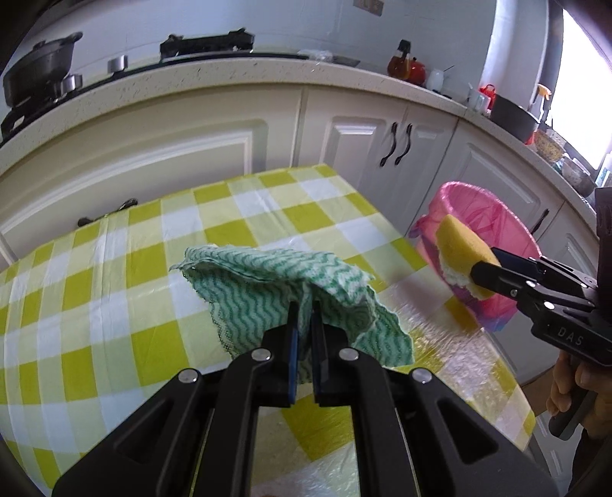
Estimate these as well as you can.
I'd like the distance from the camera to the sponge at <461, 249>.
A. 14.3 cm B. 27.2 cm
A
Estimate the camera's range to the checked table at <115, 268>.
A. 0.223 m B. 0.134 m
A
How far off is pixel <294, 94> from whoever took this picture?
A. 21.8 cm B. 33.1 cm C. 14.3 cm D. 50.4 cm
B
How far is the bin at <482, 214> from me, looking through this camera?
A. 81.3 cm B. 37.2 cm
B
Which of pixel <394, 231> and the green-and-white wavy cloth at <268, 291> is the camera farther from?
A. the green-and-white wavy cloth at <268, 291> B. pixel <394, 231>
B
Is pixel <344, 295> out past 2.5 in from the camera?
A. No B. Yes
B
